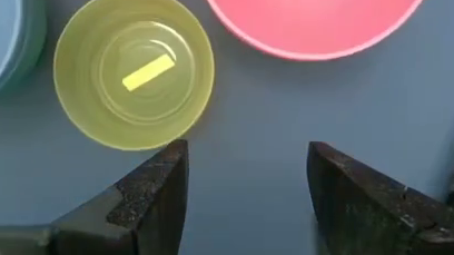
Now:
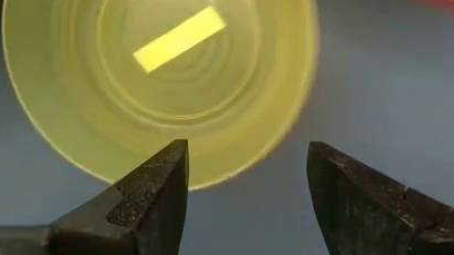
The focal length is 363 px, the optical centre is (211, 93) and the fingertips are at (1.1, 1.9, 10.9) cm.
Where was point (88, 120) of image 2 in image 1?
[93, 116]
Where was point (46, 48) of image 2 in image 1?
[74, 73]
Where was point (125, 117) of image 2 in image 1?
[114, 117]
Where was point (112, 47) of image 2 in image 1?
[109, 75]
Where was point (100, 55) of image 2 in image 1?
[100, 80]
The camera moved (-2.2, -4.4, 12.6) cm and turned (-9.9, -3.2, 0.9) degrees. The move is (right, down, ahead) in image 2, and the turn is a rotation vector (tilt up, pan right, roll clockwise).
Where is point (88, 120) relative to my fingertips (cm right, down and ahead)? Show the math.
Same point in image 1: (93, 116)
Lens distortion: small
Without the rotation = (93, 116) rotated by (9.9, 3.2, -0.9) degrees = (115, 55)
Shift in y = 55 - 120 = -65 px
Pixels from centre = 55 - 93 = -38 px
Depth = (focal length · move down - pixels from centre · move ahead) / shift = (363 · (-4.4) - (-38) · 12.6) / (-65) = (-1597.2 - (-478.8)) / (-65) = -1118.4 / (-65) = 17.2 cm
Right of the camera = (x - centre x) · depth / focal length = (88 - 211) · 17.2 / 363 = -5.8 cm
Down from the camera = (y - centre y) · depth / focal length = (120 - 93) · 17.2 / 363 = 1.3 cm
From the fingertips = (right, down, depth) - fingertips = (-5.8, 1.3, 17.2) - (1.1, 1.9, 10.9) = (-6.9, -0.6, 6.3) cm
If I closed now, would that point be between the fingertips? no
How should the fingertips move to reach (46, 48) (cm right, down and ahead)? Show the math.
Same point in image 1: (74, 73)
Lens distortion: small
Without the rotation = (74, 73) rotated by (9.9, 3.2, -0.9) degrees = (93, 12)
Shift in x = 93 - 46 = 47 px
Pixels from centre = 93 - 211 = -118 px
Depth = (focal length · move right - pixels from centre · move ahead) / shift = (363 · (-2.2) - (-118) · 12.6) / 47 = (-798.6 - (-1486.8)) / 47 = 688.2 / 47 = 14.6 cm
Right of the camera = (x - centre x) · depth / focal length = (46 - 211) · 14.6 / 363 = -6.6 cm
Down from the camera = (y - centre y) · depth / focal length = (48 - 93) · 14.6 / 363 = -1.8 cm
From the fingertips = (right, down, depth) - fingertips = (-6.6, -1.8, 14.6) - (1.1, 1.9, 10.9) = (-7.7, -3.7, 3.7) cm
If I closed now, would that point be between the fingertips? no
